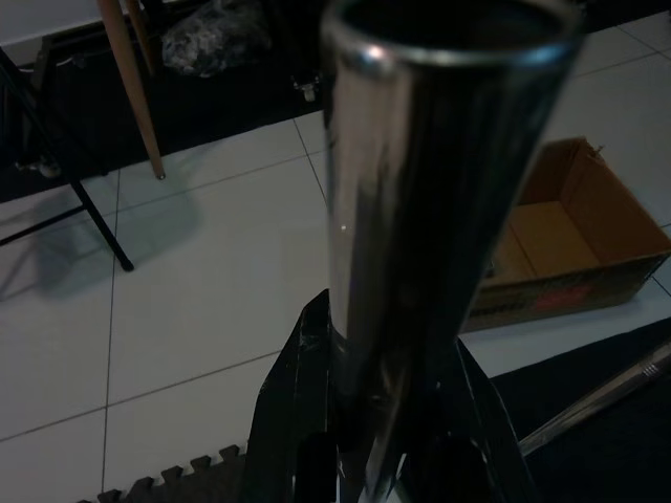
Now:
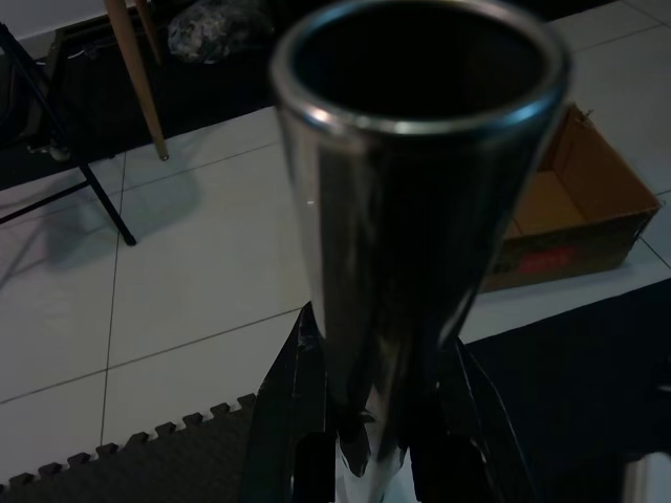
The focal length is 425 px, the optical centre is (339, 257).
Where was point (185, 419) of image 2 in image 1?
[192, 463]
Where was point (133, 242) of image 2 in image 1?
[130, 267]
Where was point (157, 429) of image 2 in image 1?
[164, 473]
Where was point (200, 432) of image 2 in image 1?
[210, 477]
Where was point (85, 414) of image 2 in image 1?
[84, 456]
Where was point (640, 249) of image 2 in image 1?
[650, 287]
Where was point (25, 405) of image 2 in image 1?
[17, 446]
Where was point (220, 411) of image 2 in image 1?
[229, 454]
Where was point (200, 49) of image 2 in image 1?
[196, 63]
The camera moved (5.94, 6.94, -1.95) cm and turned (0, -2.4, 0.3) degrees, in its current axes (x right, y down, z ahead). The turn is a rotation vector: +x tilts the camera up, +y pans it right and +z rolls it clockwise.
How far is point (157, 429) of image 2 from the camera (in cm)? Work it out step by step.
Match in image 1: (164, 473)
Lens distortion: small
With the camera's turn undone = (164, 473) rotated by (0, 2.4, -0.3) degrees = (186, 470)
Parallax in y = 470 - 429 = 41 px
Pixels from centre = 470 - 257 = 213 px
Depth = (focal length · move down - pixels from centre · move ahead) / parallax = (425 · 6.94 - 213 · (-1.95)) / 41 = (2949.5 - (-415.35)) / 41 = 3364.85 / 41 = 82.1 cm
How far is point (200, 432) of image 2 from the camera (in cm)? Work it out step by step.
Match in image 1: (210, 477)
Lens distortion: small
With the camera's turn undone = (210, 477) rotated by (0, 2.4, -0.3) degrees = (230, 475)
Parallax in y = 475 - 432 = 43 px
Pixels from centre = 475 - 257 = 218 px
Depth = (focal length · move down - pixels from centre · move ahead) / parallax = (425 · 6.94 - 218 · (-1.95)) / 43 = (2949.5 - (-425.1)) / 43 = 3374.6 / 43 = 78.5 cm
